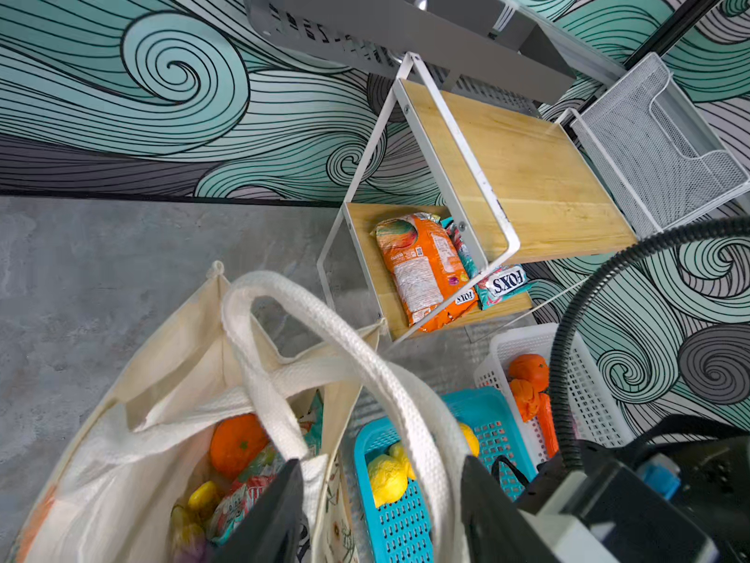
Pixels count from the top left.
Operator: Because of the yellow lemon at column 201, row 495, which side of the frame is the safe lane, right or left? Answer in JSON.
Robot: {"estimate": "right"}
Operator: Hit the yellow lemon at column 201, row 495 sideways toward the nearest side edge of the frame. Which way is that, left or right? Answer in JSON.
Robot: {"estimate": "left"}
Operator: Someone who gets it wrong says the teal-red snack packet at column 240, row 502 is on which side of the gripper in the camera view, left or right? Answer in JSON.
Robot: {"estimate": "right"}
